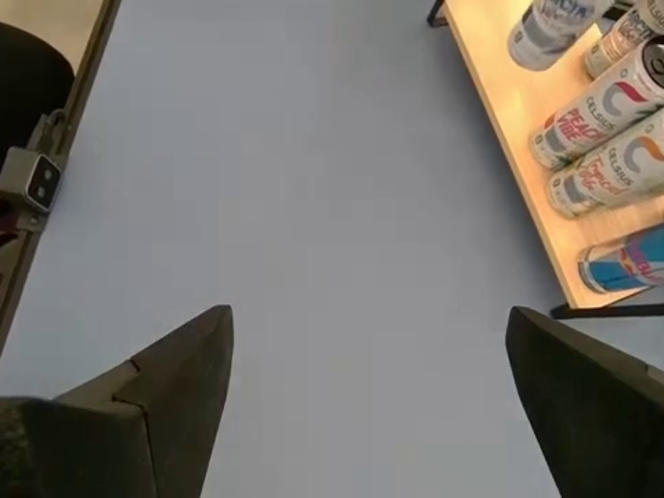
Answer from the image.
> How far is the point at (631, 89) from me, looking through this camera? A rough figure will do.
Roughly 14 inches
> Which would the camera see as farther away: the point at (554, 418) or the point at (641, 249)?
The point at (641, 249)
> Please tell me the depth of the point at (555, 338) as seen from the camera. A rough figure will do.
Roughly 3 inches
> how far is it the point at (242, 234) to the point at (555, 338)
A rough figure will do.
Roughly 15 inches
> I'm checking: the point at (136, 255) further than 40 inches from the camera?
Nope
